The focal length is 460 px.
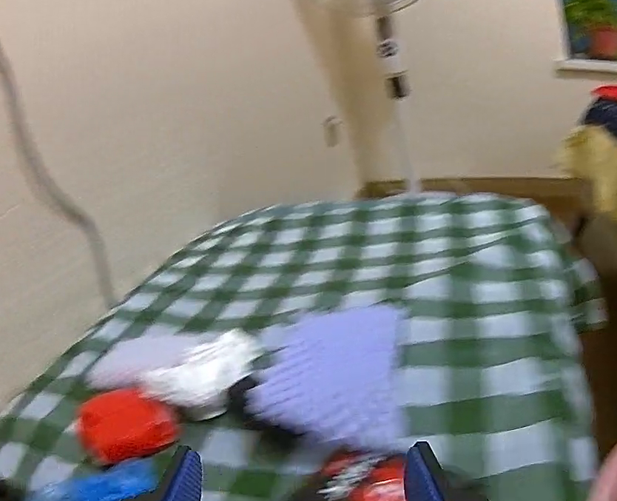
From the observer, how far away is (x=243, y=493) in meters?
0.224

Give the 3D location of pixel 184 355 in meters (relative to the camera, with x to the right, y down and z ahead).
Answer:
(-0.092, 0.075, 0.320)

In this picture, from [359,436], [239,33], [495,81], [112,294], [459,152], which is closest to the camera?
[359,436]

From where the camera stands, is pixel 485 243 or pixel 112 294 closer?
pixel 485 243

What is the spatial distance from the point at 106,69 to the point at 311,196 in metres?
0.721

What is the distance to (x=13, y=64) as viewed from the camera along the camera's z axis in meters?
0.382

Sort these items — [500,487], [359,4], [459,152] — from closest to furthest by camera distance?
[500,487] → [359,4] → [459,152]

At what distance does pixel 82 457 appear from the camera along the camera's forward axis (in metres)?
0.267

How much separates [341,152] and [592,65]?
93.3cm

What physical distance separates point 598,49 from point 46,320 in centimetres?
189.8

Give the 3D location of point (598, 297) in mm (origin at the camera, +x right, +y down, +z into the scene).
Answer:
(375, 42, 504)

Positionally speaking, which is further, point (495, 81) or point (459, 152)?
point (459, 152)

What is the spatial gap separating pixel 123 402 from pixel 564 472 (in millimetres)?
282

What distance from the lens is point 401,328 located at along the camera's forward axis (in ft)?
1.068

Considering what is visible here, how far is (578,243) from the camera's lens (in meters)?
1.146

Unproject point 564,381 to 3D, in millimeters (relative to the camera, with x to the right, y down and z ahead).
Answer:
(163, 75, 246)

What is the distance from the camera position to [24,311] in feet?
1.284

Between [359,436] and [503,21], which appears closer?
[359,436]

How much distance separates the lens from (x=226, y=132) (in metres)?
0.795

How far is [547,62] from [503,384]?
1435 mm

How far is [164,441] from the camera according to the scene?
0.888ft

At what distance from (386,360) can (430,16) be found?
4.597ft

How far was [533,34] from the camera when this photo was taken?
1.261 meters
